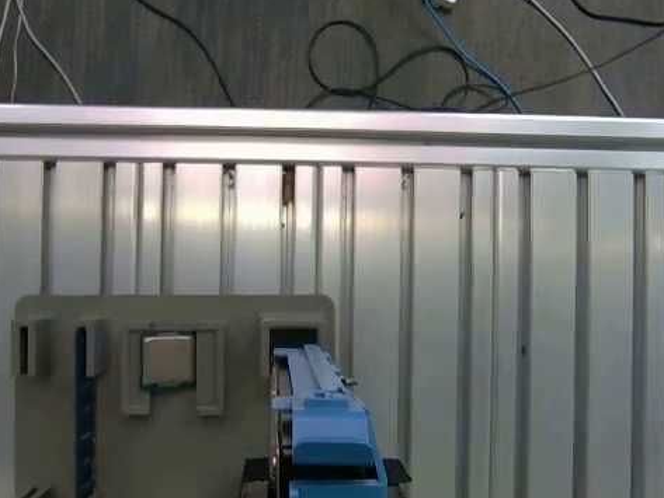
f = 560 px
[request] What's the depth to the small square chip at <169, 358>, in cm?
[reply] approx. 34.1 centimetres
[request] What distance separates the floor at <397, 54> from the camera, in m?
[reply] approx. 1.273 metres
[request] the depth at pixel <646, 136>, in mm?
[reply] approx. 399 millimetres
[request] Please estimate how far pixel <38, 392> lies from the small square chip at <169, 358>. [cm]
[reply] approx. 9.0 centimetres
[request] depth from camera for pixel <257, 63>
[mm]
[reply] approx. 1242 millimetres
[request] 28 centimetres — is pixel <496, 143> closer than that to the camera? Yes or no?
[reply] no
